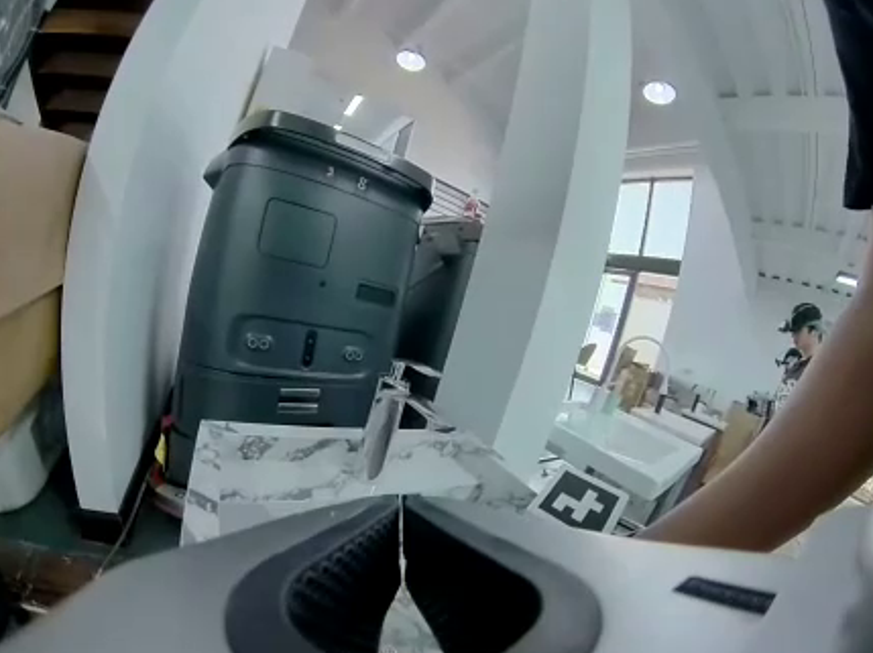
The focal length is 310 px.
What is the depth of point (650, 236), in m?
4.474
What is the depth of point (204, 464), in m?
0.273
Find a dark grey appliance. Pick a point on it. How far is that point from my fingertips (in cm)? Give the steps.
Where the fingertips would meet: pixel (419, 486), depth ~ 11.0 cm
Dark grey appliance: pixel (308, 300), depth ~ 66.9 cm
Forward = object depth - fingertip depth = 66.9 - 11.0 = 55.9 cm
Right of the fingertips ~ -21.0 cm
Down from the fingertips ~ -15.5 cm
Total distance = sqrt(forward**2 + right**2 + down**2) = sqrt(55.9**2 + (-21.0)**2 + (-15.5)**2) = 61.7 cm
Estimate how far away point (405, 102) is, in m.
3.954
